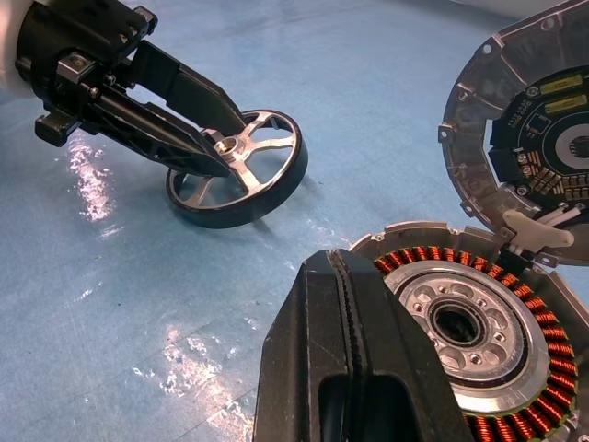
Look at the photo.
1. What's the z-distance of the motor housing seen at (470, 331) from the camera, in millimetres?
135 mm
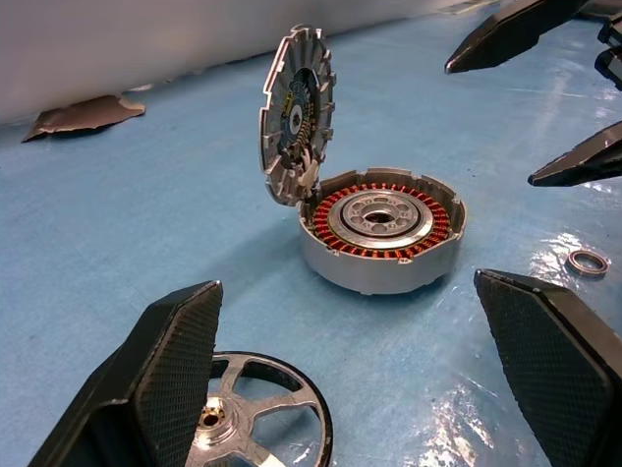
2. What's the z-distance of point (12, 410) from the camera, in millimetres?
180 mm
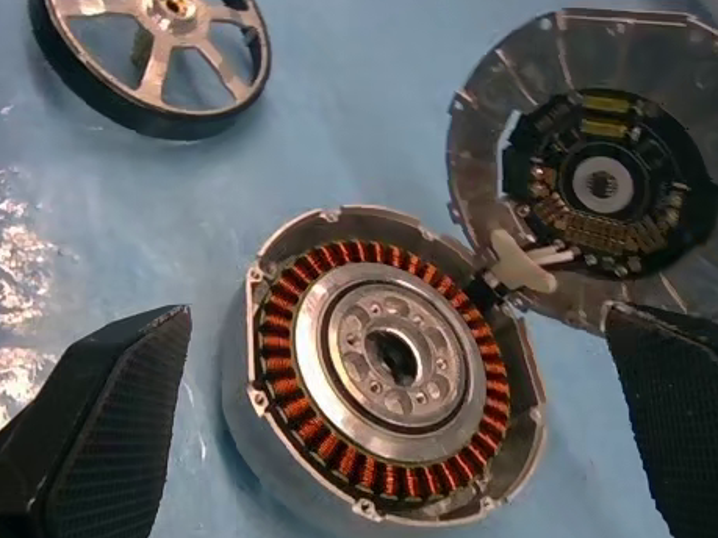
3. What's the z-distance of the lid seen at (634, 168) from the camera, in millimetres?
169 mm
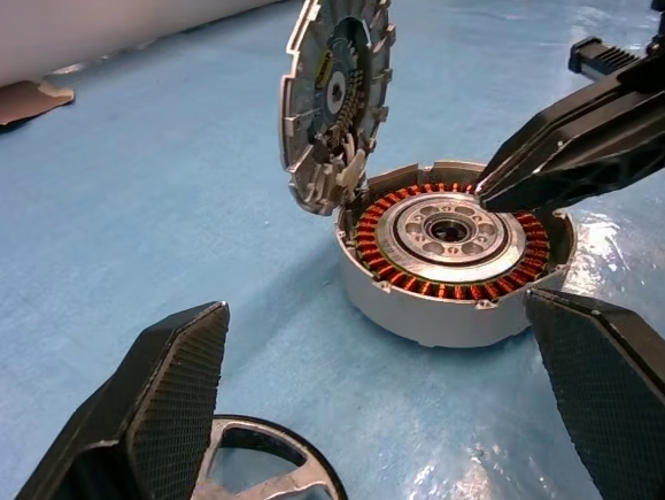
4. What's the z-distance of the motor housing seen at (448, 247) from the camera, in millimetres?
179 mm
